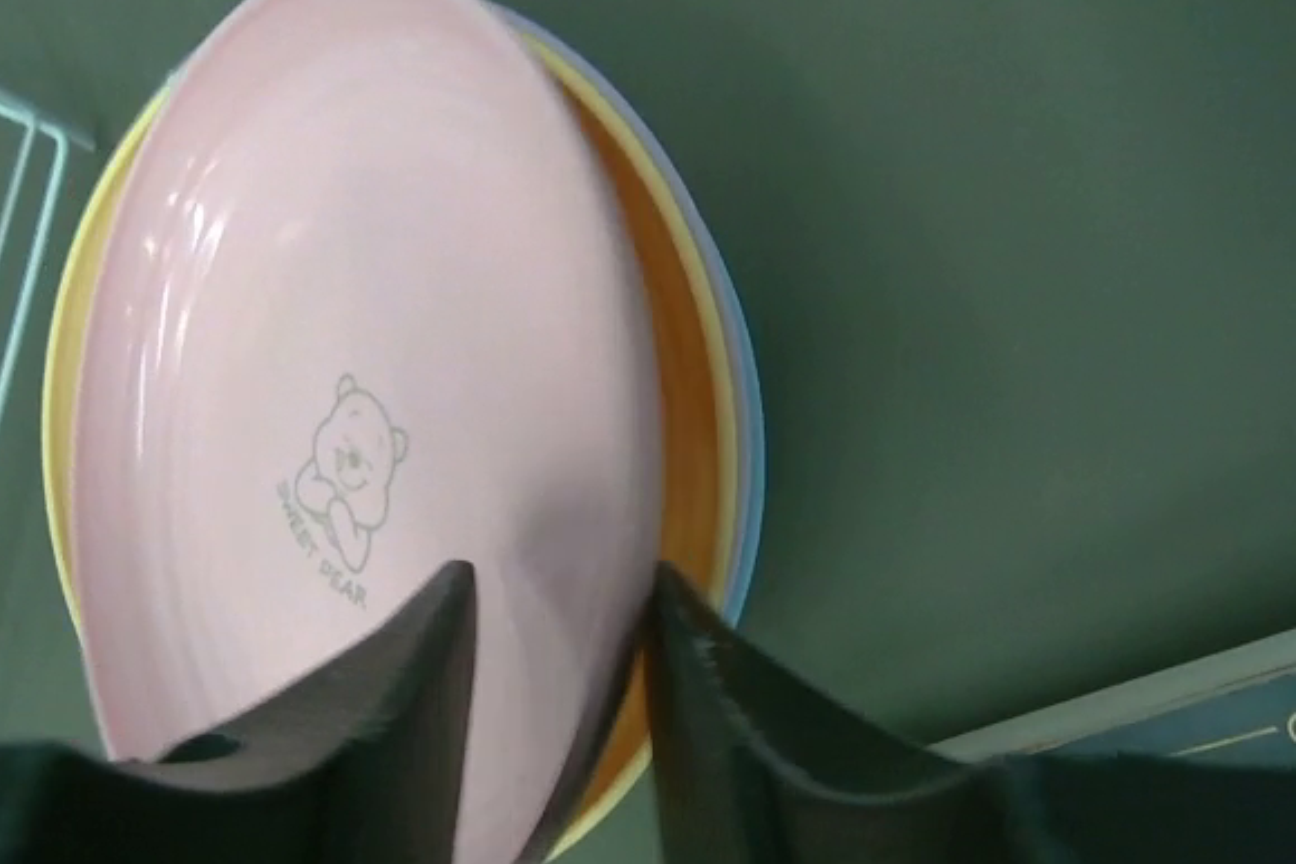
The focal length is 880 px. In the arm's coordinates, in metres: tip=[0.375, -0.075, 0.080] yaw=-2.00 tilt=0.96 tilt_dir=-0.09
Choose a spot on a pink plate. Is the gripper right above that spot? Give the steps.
Pink plate: at (369, 353)
Spot straight below the gripper: (558, 579)
Gap right in the picture ≈ -0.054 m
Gap up in the picture ≈ 0.043 m
Picture right, in the arm's axes = (cos(yaw), sin(yaw)) = (cos(-2.00), sin(-2.00)) = (-0.416, -0.909)
Picture up, in the arm's axes = (-sin(yaw), cos(yaw)) = (0.909, -0.416)
Move = gap right × picture right + gap up × picture up = -0.054 × (-0.416, -0.909) + 0.043 × (0.909, -0.416) = (0.062, 0.031) m
Target = tip + move = (0.375, -0.075) + (0.062, 0.031) = (0.437, -0.044) m
Length of the move = √(0.062² + 0.031²) = 0.069 m
Lined up (within 0.02 m)? 0.069 ≥ 0.02, so no
